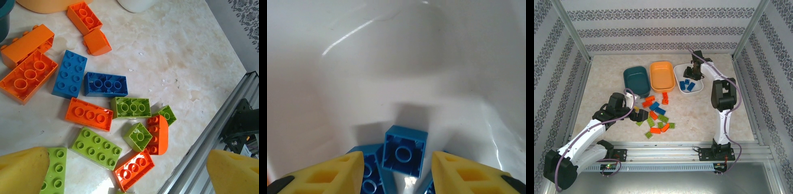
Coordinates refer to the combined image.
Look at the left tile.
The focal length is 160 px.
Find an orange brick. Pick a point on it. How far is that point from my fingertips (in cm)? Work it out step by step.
Where the fingertips would meet: pixel (128, 156), depth ≈ 9.4 cm
Orange brick: pixel (134, 170), depth ≈ 23.7 cm
Ahead = object depth - fingertip depth = 23.7 - 9.4 = 14.3 cm
Right of the fingertips ≈ 1.1 cm
Down from the fingertips ≈ 7.3 cm
Total distance = √(ahead² + right² + down²) = √(14.3² + 1.1² + 7.3²) = 16.1 cm
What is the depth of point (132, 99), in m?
0.256
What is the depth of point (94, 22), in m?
0.267
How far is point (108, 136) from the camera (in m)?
0.239
